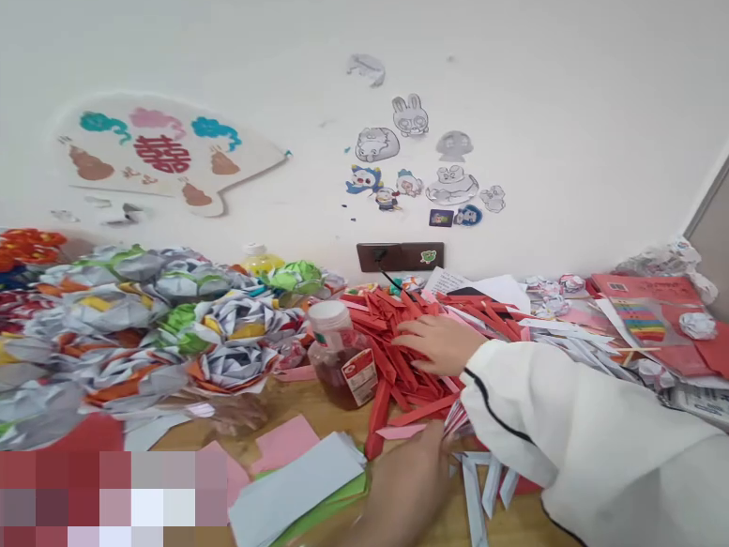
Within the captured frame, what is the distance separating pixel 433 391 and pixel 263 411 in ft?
0.72

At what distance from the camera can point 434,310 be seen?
0.49 m

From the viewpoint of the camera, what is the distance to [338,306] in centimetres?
35.1

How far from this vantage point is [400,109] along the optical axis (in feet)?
1.44

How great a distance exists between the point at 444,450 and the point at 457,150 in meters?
0.53

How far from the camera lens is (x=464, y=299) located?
1.706 feet

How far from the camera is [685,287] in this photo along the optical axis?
45.6 cm

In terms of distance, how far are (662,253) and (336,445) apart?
2.387ft

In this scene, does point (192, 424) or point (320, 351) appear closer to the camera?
point (320, 351)

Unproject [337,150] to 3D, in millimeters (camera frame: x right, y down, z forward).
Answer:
(-39, -260, 501)

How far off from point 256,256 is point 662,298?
0.76m

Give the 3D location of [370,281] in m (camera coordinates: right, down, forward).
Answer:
(0.018, 0.023, 0.669)

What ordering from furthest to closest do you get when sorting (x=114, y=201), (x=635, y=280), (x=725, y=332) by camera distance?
(x=114, y=201), (x=635, y=280), (x=725, y=332)

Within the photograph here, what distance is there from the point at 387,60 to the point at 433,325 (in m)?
0.48

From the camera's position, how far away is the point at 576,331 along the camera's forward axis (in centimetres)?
40.5

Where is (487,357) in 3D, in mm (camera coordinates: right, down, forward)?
(132, 125, 310)

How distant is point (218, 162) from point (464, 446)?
2.072 ft

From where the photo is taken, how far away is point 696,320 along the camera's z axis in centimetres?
35.1

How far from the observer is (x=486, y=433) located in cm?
29.5

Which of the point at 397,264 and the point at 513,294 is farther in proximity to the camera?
the point at 397,264

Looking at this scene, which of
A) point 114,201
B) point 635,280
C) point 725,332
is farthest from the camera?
point 114,201

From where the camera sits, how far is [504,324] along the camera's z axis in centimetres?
44.0
